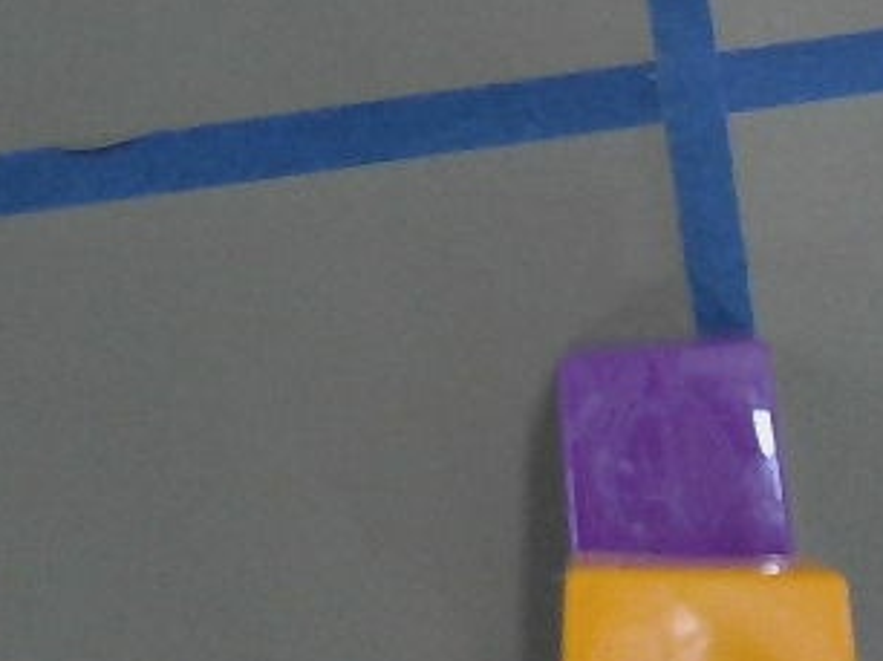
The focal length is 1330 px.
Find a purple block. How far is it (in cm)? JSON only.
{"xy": [665, 422], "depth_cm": 19.0}
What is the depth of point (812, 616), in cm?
15.0
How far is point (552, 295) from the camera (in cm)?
21.4
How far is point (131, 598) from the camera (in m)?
0.22
